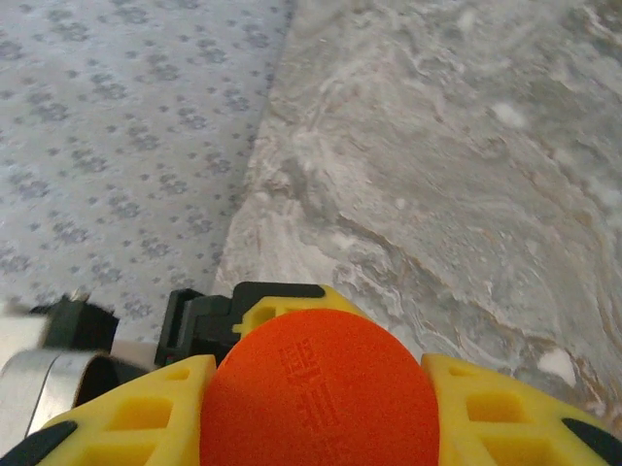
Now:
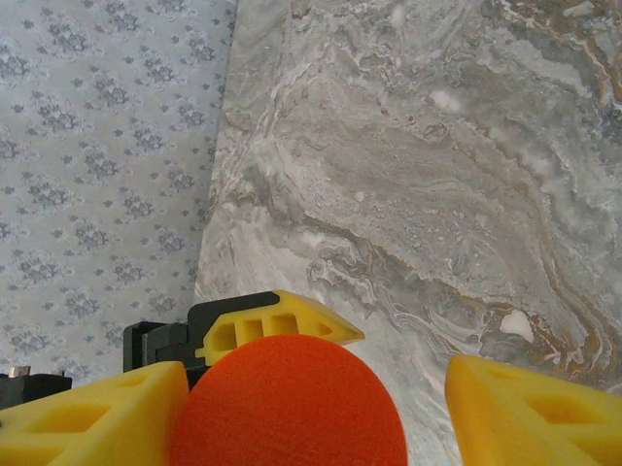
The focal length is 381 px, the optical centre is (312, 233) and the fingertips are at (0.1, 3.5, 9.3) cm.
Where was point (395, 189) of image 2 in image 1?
[439, 201]
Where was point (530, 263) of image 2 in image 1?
[582, 300]
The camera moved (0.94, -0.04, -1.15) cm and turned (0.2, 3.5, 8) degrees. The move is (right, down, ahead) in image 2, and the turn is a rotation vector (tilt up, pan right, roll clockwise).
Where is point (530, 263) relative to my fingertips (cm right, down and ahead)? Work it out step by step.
Match in image 1: (582, 300)
Lens distortion: small
With the camera's turn undone = (582, 300) rotated by (-0.2, -3.5, -8) degrees = (555, 264)
Parallax in x = 555 − 530 = 25 px
Pixels from centre = 555 − 312 = 243 px
Depth = (focal length × move right − pixels from centre × move ahead) / parallax = (381 × 0.94 − 243 × (-1.15)) / 25 = (358.14 − (-279.45)) / 25 = 637.59 / 25 = 25.5 cm
Right of the camera = (x − centre x) × depth / focal length = (530 − 312) × 25.5 / 381 = 14.6 cm
Down from the camera = (y − centre y) × depth / focal length = (263 − 233) × 25.5 / 381 = 2.0 cm
Offset = (right, down, depth) − fingertips = (14.6, 2.0, 25.5) − (0.1, 3.5, 9.3) = (14.5, -1.5, 16.2) cm
Between the fingers? no
